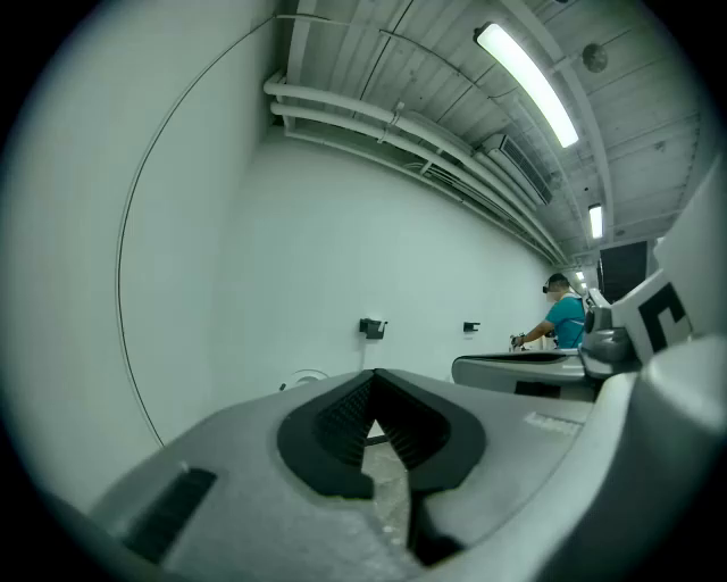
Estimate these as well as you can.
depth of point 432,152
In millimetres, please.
~1235 millimetres.
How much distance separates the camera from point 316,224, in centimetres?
~117.5 centimetres.
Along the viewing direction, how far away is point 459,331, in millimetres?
~1630 millimetres.
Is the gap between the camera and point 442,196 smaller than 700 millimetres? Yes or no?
No.
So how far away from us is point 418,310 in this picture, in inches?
~57.0 inches.
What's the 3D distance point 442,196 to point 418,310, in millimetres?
~1352 millimetres.
